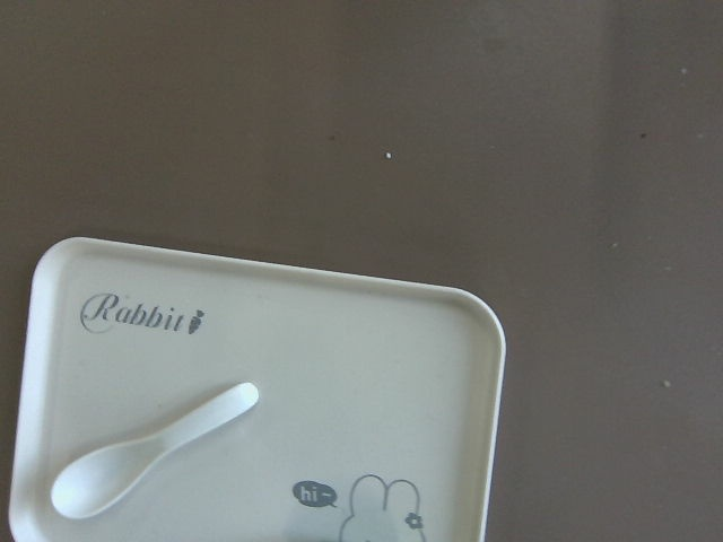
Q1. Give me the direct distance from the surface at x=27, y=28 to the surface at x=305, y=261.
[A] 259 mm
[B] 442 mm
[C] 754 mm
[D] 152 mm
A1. [A] 259 mm

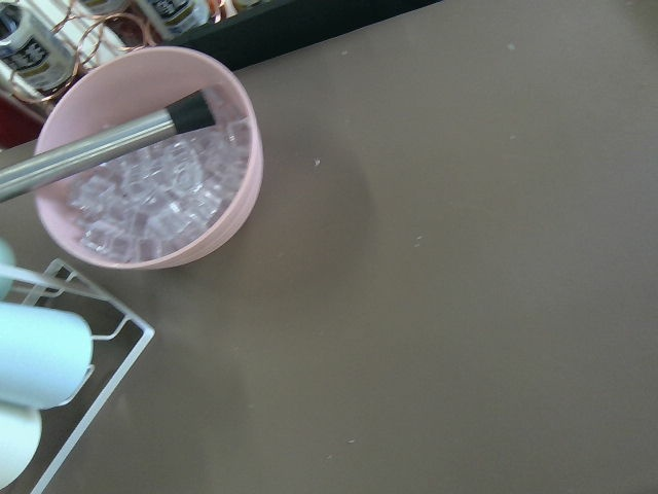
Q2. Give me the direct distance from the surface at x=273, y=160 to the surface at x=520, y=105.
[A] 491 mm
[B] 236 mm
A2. [B] 236 mm

